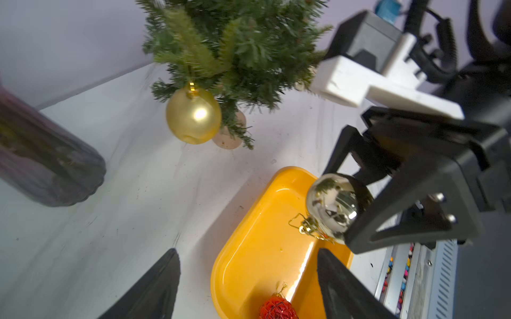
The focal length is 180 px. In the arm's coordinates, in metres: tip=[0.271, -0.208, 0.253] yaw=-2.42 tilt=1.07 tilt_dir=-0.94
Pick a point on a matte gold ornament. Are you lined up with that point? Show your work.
Matte gold ornament: at (194, 112)
Spot straight below the gripper: (229, 277)
Error right in the picture ≈ -0.052 m
Error up in the picture ≈ 0.120 m
Picture right, in the arm's axes = (cos(yaw), sin(yaw)) = (cos(-2.42), sin(-2.42)) = (-0.751, -0.661)
Picture up, in the arm's axes = (-sin(yaw), cos(yaw)) = (0.661, -0.751)
Move = error right × picture right + error up × picture up = -0.052 × (-0.751, -0.661) + 0.120 × (0.661, -0.751) = (0.118, -0.056) m
New position = tip + move = (0.271, -0.208) + (0.118, -0.056) = (0.389, -0.264) m
Distance to move = √(0.118² + (-0.056)²) = 0.131 m
Lined up (within 0.02 m)? 0.131 ≥ 0.02, so no
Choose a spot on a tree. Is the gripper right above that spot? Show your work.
Tree: at (240, 47)
Spot straight below the gripper: (229, 277)
Error right in the picture ≈ -0.012 m, ignoring height (the point only appears right of the landing spot because of the viewpoint)
Error up in the picture ≈ 0.151 m
Picture right, in the arm's axes = (cos(yaw), sin(yaw)) = (cos(-2.42), sin(-2.42)) = (-0.751, -0.661)
Picture up, in the arm's axes = (-sin(yaw), cos(yaw)) = (0.661, -0.751)
Move = error right × picture right + error up × picture up = -0.012 × (-0.751, -0.661) + 0.151 × (0.661, -0.751) = (0.109, -0.105) m
New position = tip + move = (0.271, -0.208) + (0.109, -0.105) = (0.380, -0.313) m
Distance to move = √(0.109² + (-0.105)²) = 0.151 m
Lined up (within 0.02 m)? 0.151 ≥ 0.02, so no
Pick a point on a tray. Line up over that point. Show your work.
Tray: at (268, 256)
Spot straight below the gripper: (229, 277)
Error right in the picture ≈ 0.066 m
Error up in the picture ≈ 0.028 m
Picture right, in the arm's axes = (cos(yaw), sin(yaw)) = (cos(-2.42), sin(-2.42)) = (-0.751, -0.661)
Picture up, in the arm's axes = (-sin(yaw), cos(yaw)) = (0.661, -0.751)
Move = error right × picture right + error up × picture up = 0.066 × (-0.751, -0.661) + 0.028 × (0.661, -0.751) = (-0.031, -0.065) m
New position = tip + move = (0.271, -0.208) + (-0.031, -0.065) = (0.240, -0.273) m
Distance to move = √((-0.031)² + (-0.065)²) = 0.072 m
Lined up before the move (within 0.02 m)? 0.072 ≥ 0.02, so no
